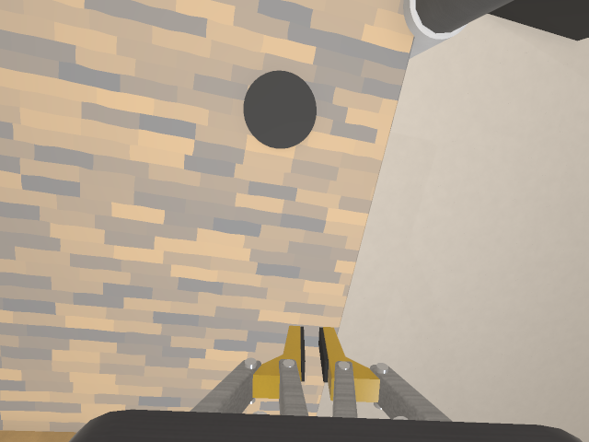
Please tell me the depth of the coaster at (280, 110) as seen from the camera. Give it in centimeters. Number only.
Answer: 38.8
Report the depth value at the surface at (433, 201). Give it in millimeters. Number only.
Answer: 1487
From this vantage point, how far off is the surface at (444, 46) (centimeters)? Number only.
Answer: 128.8
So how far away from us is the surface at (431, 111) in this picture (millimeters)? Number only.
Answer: 1360
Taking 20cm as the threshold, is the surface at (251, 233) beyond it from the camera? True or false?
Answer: True
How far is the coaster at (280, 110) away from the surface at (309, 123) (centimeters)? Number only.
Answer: 4.4
